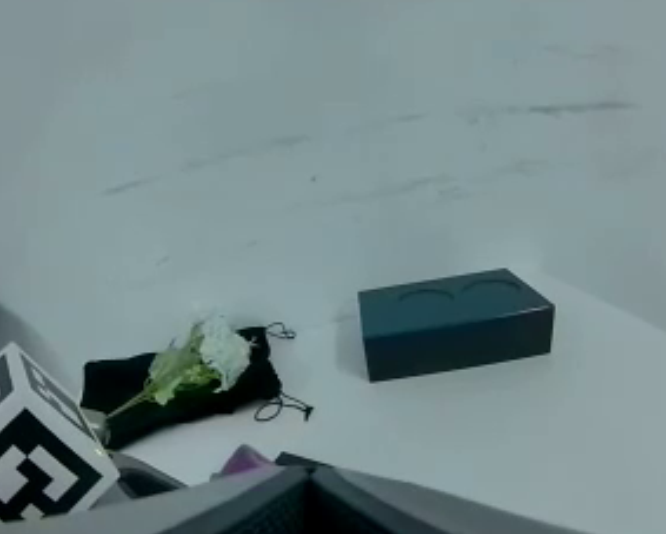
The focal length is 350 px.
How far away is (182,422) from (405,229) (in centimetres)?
44.8

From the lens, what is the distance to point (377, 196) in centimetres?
56.7

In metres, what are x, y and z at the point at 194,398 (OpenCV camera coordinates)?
(-0.179, 0.169, 0.419)

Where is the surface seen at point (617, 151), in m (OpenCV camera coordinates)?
(0.575, -0.243, 0.605)

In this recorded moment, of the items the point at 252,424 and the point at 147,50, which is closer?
the point at 252,424

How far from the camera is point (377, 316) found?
0.46 meters

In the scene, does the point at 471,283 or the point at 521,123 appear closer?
the point at 471,283

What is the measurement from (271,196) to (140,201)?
0.685 ft

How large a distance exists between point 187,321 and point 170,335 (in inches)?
1.66

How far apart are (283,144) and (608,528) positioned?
1.907ft

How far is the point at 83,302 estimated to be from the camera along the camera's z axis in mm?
536

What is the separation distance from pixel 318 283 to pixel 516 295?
1.001 feet

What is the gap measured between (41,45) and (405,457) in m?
0.77

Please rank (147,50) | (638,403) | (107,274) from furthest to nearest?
1. (107,274)
2. (147,50)
3. (638,403)

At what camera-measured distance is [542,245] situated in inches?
24.80

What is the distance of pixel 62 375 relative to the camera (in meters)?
0.56

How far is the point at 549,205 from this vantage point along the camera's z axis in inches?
24.08

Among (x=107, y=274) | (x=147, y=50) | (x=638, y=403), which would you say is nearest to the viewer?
(x=638, y=403)

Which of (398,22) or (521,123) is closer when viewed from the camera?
(398,22)

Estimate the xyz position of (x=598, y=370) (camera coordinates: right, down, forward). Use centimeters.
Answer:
(31.9, 11.7, 35.8)

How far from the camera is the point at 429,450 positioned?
0.31 m

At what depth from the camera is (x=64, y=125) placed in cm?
46.5

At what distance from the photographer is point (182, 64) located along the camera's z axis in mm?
474
